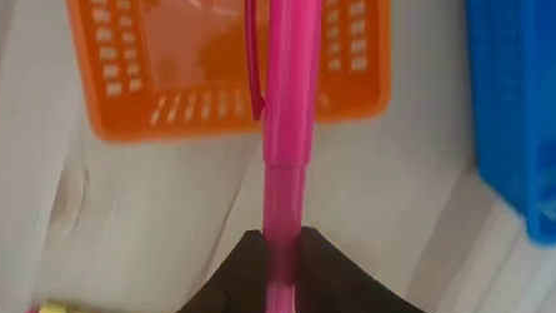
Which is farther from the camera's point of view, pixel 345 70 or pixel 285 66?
pixel 345 70

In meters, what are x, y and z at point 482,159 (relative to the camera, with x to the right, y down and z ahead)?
(0.104, 0.002, 0.216)

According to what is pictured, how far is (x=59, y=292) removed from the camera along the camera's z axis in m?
0.22

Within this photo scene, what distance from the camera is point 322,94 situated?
0.17m

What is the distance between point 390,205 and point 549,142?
9.0cm

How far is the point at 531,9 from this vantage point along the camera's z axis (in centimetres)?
15.5

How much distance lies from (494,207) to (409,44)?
0.342 feet

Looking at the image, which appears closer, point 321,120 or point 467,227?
point 321,120

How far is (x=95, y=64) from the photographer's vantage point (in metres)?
0.14

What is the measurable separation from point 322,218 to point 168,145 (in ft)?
0.30

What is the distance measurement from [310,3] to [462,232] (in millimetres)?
197

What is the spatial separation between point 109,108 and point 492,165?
0.18 metres

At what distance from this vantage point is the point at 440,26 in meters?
0.21

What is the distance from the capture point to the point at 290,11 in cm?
8.4

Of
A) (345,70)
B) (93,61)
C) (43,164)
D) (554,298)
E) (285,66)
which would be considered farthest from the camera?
(554,298)

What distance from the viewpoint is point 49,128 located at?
19.8cm

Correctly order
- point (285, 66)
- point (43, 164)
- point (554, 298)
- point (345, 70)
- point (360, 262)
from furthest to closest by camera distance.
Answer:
point (554, 298)
point (360, 262)
point (43, 164)
point (345, 70)
point (285, 66)

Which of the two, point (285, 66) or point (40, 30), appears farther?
point (40, 30)

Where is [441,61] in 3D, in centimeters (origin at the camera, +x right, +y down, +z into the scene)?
(8.2, -4.7, 21.5)

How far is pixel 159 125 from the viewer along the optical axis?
0.15 m

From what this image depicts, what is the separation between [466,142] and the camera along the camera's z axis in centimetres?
22.6

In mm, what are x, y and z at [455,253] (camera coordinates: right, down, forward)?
(102, 56, 240)

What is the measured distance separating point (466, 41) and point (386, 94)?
3.43 inches
